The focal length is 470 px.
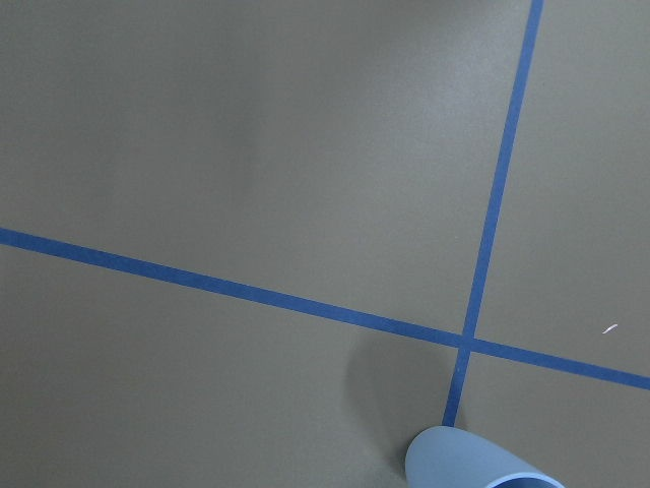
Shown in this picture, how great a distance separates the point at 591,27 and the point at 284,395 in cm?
37.8

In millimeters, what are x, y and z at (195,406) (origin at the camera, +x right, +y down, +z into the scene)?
(-89, 109, 325)

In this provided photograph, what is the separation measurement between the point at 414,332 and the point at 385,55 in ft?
0.681

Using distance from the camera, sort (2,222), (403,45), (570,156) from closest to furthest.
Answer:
(2,222) → (403,45) → (570,156)

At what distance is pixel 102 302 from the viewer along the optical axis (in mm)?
315

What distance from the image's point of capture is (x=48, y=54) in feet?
1.016

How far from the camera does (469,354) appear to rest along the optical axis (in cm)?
36.1

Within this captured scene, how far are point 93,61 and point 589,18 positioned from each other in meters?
0.380

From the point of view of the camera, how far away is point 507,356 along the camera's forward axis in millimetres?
366

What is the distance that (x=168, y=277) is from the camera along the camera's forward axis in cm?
32.2

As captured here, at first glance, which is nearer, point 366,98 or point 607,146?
point 366,98

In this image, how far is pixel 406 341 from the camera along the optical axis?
0.352m

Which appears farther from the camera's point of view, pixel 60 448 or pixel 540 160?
pixel 540 160

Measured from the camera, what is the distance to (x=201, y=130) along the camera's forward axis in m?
0.327

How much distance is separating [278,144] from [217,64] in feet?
0.226

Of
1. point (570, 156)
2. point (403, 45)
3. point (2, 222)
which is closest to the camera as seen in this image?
point (2, 222)

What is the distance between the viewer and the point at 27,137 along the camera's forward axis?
1.008ft

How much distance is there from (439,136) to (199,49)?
184 mm

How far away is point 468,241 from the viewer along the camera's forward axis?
36.1 cm

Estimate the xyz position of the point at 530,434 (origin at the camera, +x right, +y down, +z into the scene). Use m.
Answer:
(0.161, 0.147, 0.369)

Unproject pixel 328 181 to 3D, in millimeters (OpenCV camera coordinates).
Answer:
(2, -47, 342)

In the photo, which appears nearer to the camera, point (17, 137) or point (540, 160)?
point (17, 137)

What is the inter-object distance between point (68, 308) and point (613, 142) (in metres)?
0.430
